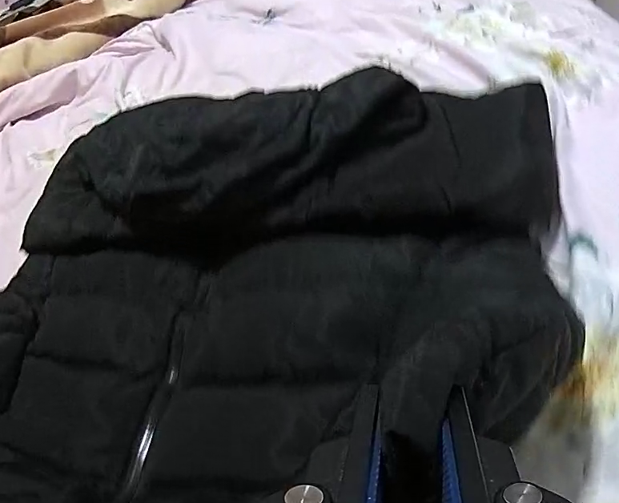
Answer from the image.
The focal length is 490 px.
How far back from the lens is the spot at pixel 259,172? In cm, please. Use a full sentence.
The spot at pixel 259,172 is at a depth of 38.0 cm.
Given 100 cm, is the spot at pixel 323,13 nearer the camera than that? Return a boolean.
true
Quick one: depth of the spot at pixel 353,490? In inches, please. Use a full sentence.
The distance from the camera to the spot at pixel 353,490 is 3.1 in.
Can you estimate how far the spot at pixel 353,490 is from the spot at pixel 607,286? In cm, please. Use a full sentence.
Measured point to point, the spot at pixel 607,286 and the spot at pixel 353,490 are 27.9 cm apart.
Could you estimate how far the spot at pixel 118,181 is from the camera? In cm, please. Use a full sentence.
The camera sees the spot at pixel 118,181 at a depth of 41.5 cm.
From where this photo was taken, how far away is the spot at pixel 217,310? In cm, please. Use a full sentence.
Along the camera's viewing axis, the spot at pixel 217,310 is 33.7 cm out.
